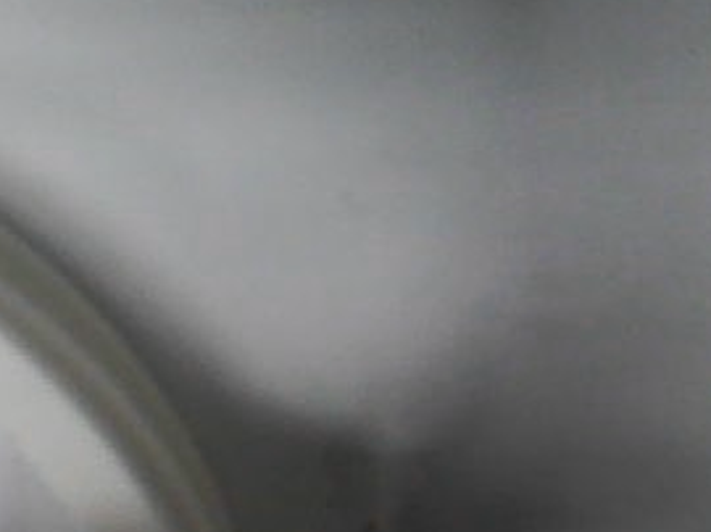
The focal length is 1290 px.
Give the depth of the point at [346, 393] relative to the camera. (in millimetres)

118 mm

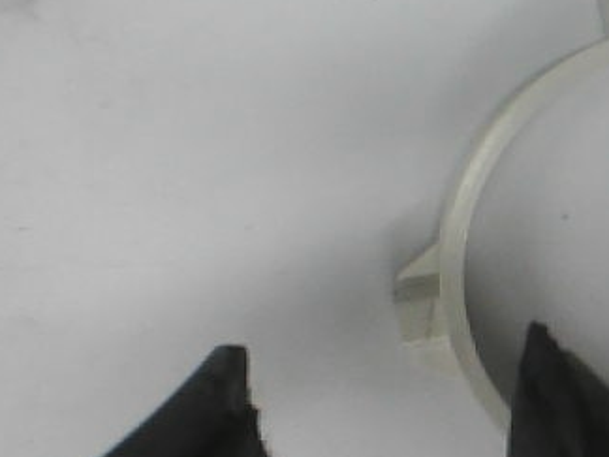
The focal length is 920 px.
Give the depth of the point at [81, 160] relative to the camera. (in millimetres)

242 mm

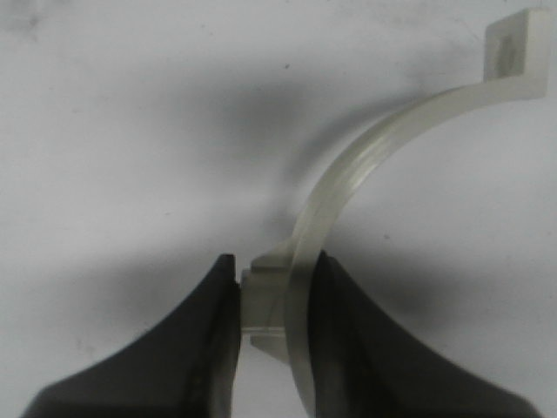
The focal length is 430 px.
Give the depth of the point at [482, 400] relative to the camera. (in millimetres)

61 mm

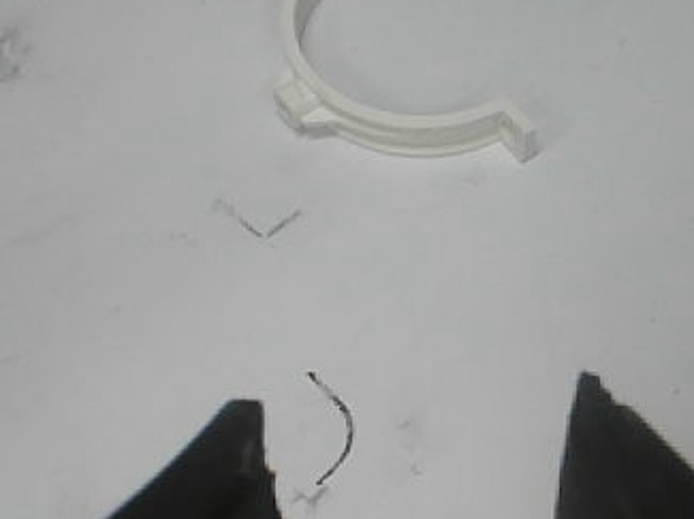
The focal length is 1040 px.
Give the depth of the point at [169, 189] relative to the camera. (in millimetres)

428 mm

